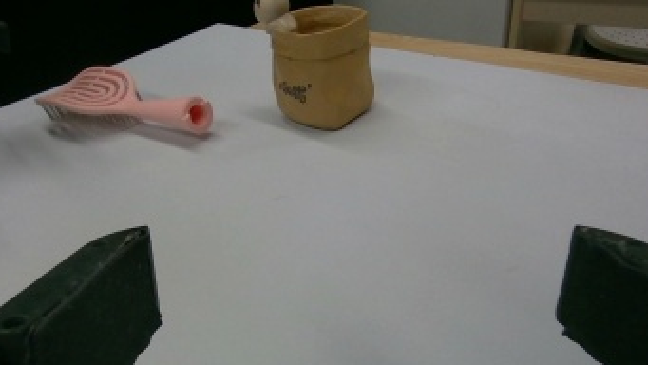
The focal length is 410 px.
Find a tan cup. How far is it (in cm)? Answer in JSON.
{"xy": [320, 65], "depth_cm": 29.9}
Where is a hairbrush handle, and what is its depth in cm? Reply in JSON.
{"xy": [183, 113], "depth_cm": 34.1}
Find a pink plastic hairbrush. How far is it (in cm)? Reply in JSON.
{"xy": [99, 96], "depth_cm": 40.3}
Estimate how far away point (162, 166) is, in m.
0.333
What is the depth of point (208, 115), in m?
0.344
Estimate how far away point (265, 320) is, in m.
0.200
